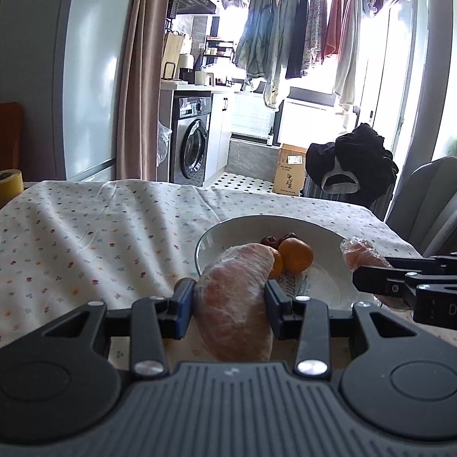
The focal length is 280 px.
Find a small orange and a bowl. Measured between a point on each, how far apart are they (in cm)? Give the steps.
Small orange: pixel (297, 254), depth ≈ 30.6 cm
Bowl: pixel (328, 283), depth ≈ 30.8 cm
Difference in the image plane ≈ 5.4 cm
Depth difference = 30.8 − 30.6 = 0.2 cm
Straight-line distance = √(difference in the image plane² + depth difference²) = √(5.4² + 0.2²) = 5.4 cm
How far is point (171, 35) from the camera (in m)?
1.38
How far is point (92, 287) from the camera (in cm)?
24.7
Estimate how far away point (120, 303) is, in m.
0.24
